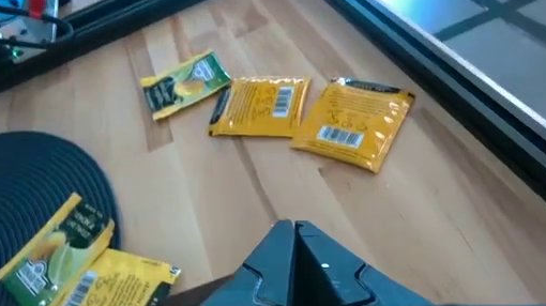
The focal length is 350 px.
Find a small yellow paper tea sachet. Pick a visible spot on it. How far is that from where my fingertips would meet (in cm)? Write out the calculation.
Where the fingertips would meet: at (299, 239), depth ≈ 10.9 cm
Small yellow paper tea sachet: at (177, 89), depth ≈ 31.6 cm
Ahead = object depth - fingertip depth = 31.6 - 10.9 = 20.7 cm
Right of the fingertips ≈ -9.1 cm
Down from the fingertips ≈ -10.1 cm
Total distance = √(ahead² + right² + down²) = √(20.7² + (-9.1)² + (-10.1)²) = 24.8 cm
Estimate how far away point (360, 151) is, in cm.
22.7
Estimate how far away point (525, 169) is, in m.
0.19
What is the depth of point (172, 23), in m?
0.40
